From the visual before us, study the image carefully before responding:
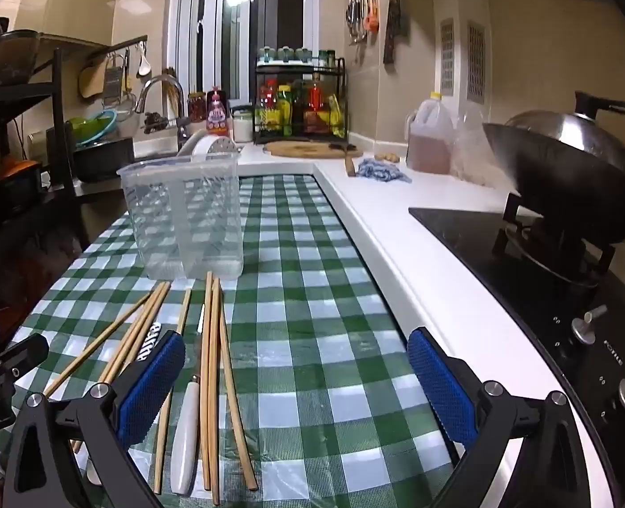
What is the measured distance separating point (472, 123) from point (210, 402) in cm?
81.0

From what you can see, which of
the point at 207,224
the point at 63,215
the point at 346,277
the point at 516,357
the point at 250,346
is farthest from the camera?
the point at 63,215

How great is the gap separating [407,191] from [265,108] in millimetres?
786

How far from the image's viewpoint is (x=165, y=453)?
13.6 cm

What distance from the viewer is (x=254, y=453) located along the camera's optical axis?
0.150 m

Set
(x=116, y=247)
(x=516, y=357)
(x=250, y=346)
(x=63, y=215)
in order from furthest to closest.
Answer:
1. (x=63, y=215)
2. (x=116, y=247)
3. (x=250, y=346)
4. (x=516, y=357)

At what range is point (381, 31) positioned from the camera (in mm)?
652

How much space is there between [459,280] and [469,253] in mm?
69

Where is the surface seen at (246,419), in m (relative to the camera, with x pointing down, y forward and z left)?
(0.125, 0.174, 0.048)

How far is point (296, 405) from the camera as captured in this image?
19.0cm

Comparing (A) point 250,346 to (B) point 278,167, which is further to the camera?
(B) point 278,167

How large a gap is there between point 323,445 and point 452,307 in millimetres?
154

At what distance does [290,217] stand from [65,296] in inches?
16.44

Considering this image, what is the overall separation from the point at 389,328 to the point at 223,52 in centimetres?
144.9

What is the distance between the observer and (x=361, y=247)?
0.368 m

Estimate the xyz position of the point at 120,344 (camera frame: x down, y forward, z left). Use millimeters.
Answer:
(92, 215, 193)

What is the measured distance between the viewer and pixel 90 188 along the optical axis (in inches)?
25.31

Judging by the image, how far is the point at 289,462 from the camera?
14.6cm

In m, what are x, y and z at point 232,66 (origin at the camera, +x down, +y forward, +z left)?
(-0.952, 1.099, 0.389)

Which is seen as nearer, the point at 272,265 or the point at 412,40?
the point at 272,265

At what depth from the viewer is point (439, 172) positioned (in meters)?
0.737

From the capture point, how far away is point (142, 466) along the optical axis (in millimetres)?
121

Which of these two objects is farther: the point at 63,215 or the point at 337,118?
the point at 337,118
